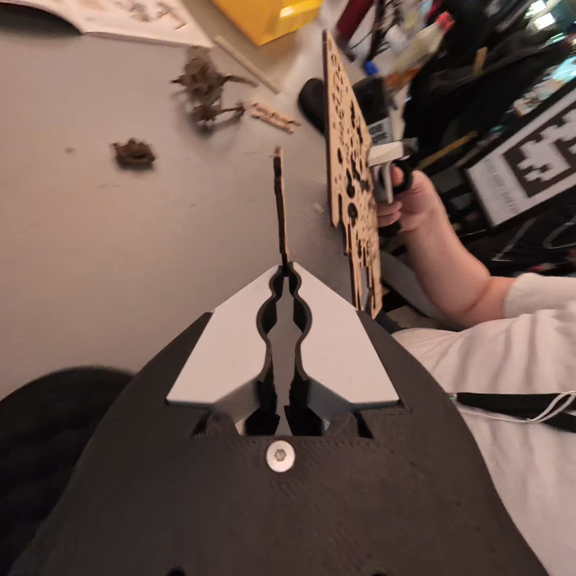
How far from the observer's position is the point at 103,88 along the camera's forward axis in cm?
22.4

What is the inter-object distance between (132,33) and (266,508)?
1.362ft

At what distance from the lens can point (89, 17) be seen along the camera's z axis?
23.8cm

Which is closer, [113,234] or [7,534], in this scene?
[7,534]

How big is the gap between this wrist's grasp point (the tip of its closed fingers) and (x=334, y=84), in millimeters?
111

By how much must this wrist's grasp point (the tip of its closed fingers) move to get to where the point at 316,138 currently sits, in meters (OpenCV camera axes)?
(0.046, -0.222, 0.230)

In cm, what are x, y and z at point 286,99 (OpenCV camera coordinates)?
(-0.2, -29.5, 37.8)

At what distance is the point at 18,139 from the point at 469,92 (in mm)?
1508

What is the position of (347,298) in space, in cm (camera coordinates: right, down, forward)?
(7.2, 1.3, 29.3)

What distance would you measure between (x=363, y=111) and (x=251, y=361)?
1.198ft

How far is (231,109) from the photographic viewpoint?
28.4 cm

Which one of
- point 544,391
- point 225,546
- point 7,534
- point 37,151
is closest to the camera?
point 225,546

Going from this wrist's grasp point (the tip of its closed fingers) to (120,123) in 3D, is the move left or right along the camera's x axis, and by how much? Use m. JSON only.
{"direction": "left", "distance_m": 0.153}

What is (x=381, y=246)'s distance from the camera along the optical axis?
57.02 inches

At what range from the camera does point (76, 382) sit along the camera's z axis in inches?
5.32

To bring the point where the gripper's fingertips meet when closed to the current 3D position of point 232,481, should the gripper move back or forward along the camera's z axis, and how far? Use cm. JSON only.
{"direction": "back", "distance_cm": 10.6}

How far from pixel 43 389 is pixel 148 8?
419mm

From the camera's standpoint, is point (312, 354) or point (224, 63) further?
point (224, 63)

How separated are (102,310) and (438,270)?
431 mm

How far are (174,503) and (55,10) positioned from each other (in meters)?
0.373

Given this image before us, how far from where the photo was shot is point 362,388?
0.221ft

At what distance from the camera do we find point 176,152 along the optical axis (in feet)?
0.789

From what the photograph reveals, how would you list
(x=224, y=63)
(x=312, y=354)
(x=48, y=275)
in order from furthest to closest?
(x=224, y=63) > (x=48, y=275) > (x=312, y=354)

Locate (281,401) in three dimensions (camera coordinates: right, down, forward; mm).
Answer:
(-6, 98, 208)

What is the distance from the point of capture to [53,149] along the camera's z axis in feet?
0.606

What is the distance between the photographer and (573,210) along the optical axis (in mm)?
1101

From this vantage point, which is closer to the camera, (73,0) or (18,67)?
(18,67)
